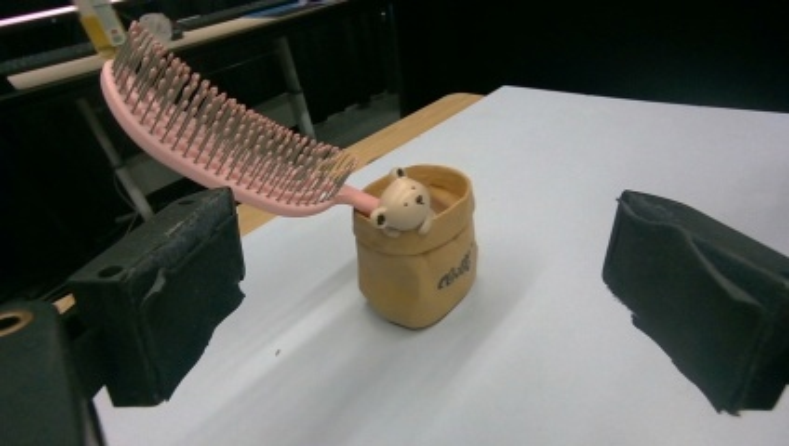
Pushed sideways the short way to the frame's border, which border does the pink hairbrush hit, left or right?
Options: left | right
left
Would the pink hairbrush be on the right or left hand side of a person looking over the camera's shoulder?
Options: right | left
left
